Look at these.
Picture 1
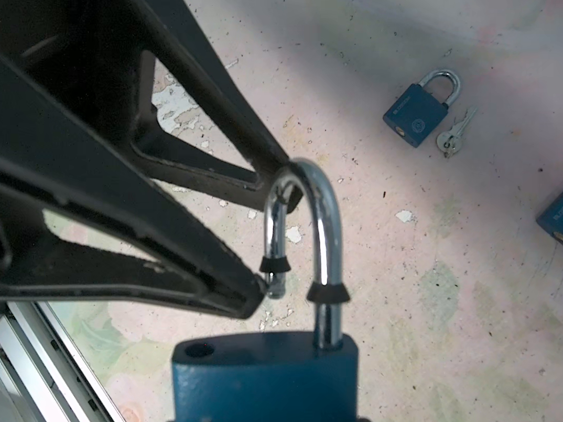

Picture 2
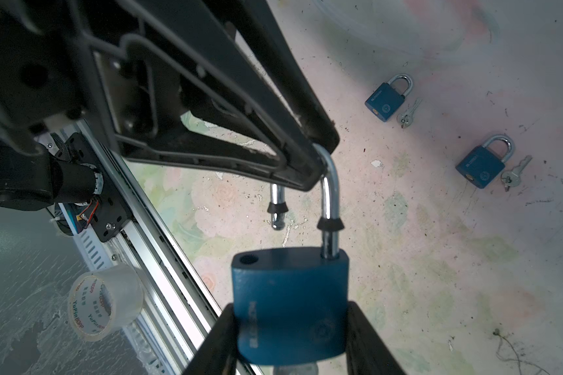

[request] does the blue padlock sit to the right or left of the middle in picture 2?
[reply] right
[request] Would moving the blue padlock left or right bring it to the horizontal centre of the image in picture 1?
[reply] left
